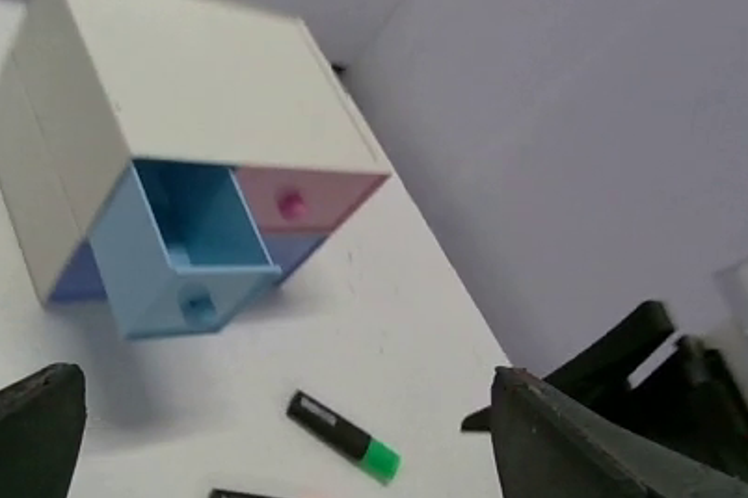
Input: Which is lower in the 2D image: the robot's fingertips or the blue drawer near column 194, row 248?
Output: In the 2D image, the robot's fingertips appear lower than the blue drawer near column 194, row 248.
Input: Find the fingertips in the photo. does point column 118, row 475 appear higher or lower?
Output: Point column 118, row 475 is lower in the photo.
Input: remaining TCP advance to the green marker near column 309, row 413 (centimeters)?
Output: Close to 21.9 centimeters.
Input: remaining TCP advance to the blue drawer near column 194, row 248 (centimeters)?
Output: Close to 25.9 centimeters.
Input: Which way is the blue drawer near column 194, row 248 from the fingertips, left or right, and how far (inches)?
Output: I'd say 2.9 inches left.
